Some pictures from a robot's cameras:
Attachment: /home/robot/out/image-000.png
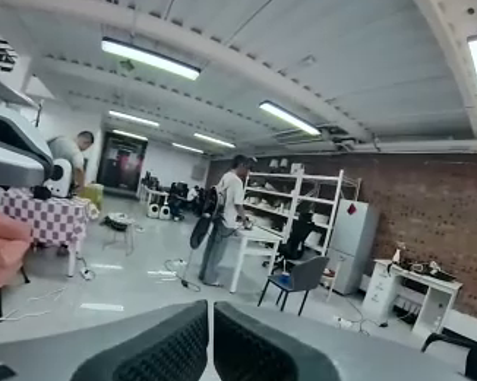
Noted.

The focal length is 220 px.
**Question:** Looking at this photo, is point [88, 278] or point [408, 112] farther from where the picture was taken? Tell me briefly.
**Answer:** Point [408, 112], by depth.

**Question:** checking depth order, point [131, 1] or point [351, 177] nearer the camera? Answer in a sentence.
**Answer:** Point [131, 1] is nearer.

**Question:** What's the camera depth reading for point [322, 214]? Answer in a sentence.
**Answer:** Its depth is about 4.68 m.

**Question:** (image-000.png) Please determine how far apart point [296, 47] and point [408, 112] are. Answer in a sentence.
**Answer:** That's roughly 2.05 m.

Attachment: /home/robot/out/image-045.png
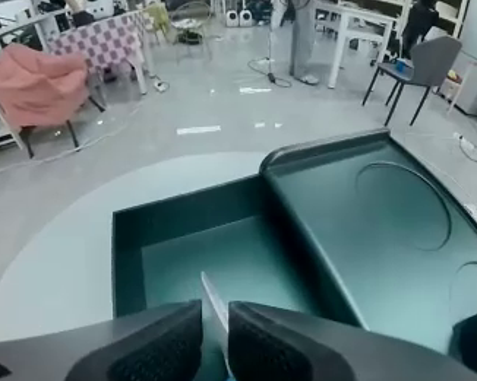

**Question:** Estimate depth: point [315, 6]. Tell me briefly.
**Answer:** About 1.73 m from the camera.

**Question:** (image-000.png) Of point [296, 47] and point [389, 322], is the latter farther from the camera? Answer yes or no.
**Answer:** Yes

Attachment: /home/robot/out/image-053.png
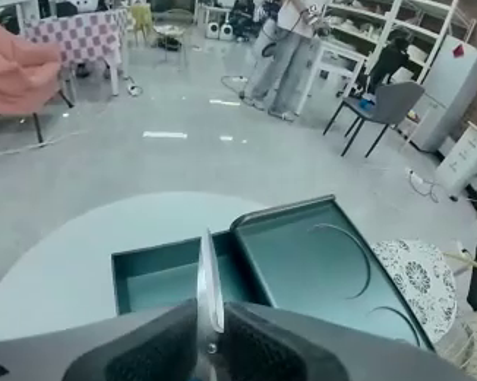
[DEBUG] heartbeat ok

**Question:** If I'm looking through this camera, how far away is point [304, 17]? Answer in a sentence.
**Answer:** I'd say 1.60 m.

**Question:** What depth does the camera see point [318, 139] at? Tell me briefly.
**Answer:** Estimated at 2.15 m.

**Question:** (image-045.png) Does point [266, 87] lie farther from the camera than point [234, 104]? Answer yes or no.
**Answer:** Yes

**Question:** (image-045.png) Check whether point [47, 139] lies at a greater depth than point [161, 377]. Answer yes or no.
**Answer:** Yes

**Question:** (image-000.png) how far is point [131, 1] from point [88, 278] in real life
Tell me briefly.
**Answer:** Roughly 3.10 m in a straight line.

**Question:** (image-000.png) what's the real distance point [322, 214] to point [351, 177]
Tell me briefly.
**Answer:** approx 0.98 m

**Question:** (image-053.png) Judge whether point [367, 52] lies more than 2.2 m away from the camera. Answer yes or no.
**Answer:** Yes

